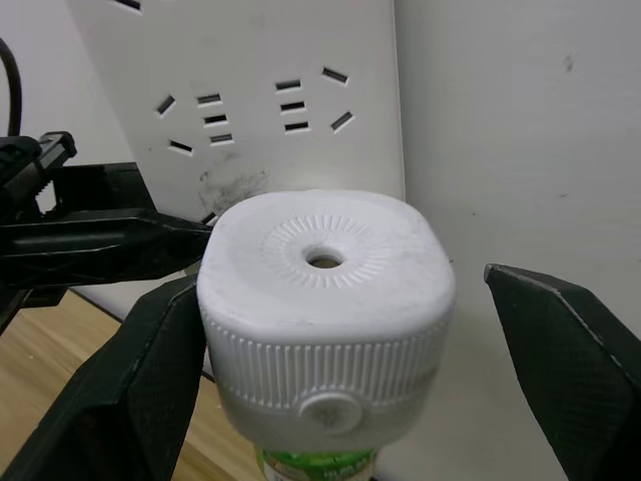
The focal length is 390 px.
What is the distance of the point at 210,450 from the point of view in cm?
33.0

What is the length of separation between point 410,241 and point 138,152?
0.087m

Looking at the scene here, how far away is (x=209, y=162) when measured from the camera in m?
0.123

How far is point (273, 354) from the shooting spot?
7.2cm

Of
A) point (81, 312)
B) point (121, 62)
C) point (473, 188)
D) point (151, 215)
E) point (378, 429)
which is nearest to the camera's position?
point (378, 429)

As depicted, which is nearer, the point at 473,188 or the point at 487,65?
the point at 487,65

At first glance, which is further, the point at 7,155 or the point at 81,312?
the point at 81,312

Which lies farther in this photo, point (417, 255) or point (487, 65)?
point (487, 65)

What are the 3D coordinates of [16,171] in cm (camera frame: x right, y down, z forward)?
(-10.2, -2.3, 12.9)

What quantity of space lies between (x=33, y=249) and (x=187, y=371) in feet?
0.265

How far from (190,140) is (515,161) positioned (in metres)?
0.111

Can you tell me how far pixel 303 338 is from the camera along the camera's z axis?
2.77 inches

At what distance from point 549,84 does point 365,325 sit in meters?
0.104

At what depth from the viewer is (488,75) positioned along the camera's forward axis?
0.129 meters

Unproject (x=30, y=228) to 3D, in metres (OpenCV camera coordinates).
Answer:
(-0.094, -0.003, 0.125)

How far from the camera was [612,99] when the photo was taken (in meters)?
0.115

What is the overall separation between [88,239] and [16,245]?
0.073ft

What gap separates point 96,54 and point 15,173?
57 mm

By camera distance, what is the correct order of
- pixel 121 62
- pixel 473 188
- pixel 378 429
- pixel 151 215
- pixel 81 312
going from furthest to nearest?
pixel 81 312 > pixel 473 188 > pixel 151 215 > pixel 121 62 > pixel 378 429

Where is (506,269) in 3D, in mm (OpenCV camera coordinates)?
(45, 7, 95)

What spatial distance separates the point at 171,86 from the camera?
108 millimetres

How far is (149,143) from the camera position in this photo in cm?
11.9

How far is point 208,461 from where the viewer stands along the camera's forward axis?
0.323 meters
